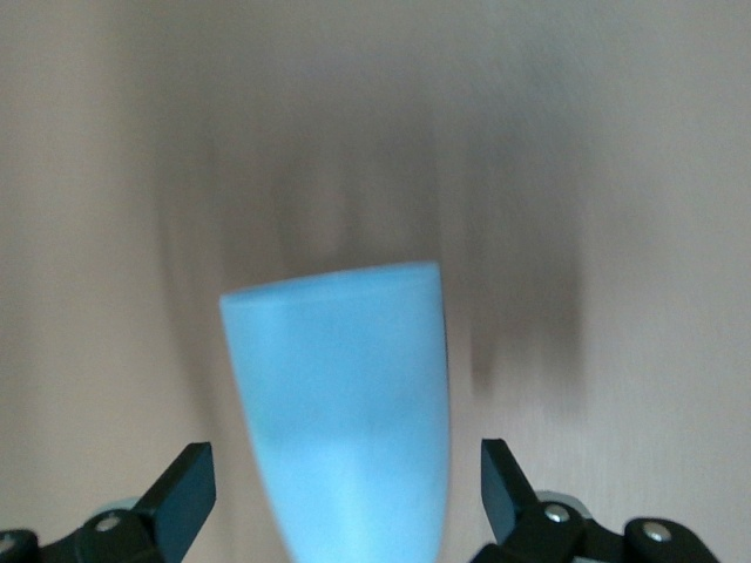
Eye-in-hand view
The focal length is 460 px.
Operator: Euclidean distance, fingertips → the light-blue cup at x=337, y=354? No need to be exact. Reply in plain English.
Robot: From the end effector fingertips to the light-blue cup at x=337, y=354 it is 4 centimeters.
